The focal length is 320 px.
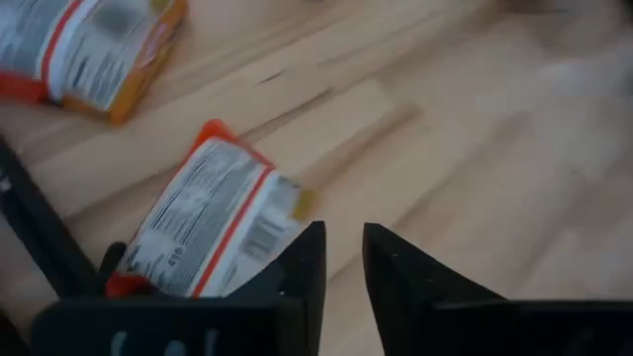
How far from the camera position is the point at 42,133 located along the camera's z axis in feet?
0.793

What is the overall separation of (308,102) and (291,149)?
53 millimetres

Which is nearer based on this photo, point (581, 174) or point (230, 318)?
point (230, 318)

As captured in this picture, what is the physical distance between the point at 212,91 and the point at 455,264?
289 millimetres

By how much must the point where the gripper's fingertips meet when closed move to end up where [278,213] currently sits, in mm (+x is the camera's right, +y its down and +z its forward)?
(-41, 6, 137)

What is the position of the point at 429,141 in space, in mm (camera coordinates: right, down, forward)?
(120, -42, 347)

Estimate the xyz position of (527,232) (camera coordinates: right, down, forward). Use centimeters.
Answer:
(23.6, 5.9, 35.9)

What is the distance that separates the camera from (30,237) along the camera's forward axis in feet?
0.707

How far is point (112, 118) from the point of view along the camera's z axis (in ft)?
0.834

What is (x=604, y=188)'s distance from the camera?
0.411 meters

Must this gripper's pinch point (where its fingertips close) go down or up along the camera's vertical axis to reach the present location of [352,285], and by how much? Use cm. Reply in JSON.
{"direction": "down", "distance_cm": 7.5}

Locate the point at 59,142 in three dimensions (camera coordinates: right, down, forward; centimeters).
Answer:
(-19.9, -2.9, 24.4)

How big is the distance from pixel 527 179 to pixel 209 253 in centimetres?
36.3

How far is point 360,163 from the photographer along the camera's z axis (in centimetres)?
31.6

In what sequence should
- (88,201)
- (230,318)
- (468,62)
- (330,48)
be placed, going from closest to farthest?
(230,318)
(88,201)
(330,48)
(468,62)

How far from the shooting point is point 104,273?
22.2cm

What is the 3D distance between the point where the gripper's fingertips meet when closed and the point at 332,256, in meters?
0.185

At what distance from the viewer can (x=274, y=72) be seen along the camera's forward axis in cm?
31.1

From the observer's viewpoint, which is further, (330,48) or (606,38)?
(606,38)

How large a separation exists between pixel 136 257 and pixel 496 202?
350mm

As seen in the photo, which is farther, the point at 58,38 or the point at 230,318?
the point at 58,38

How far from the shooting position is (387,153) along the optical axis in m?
0.328

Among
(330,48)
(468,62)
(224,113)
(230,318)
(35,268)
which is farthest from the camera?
(468,62)

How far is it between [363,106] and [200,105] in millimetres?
159

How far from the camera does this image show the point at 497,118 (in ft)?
1.261

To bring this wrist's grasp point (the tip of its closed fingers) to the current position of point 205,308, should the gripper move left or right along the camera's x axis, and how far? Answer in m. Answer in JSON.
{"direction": "left", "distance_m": 0.022}

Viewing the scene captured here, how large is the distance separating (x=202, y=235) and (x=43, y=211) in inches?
4.57
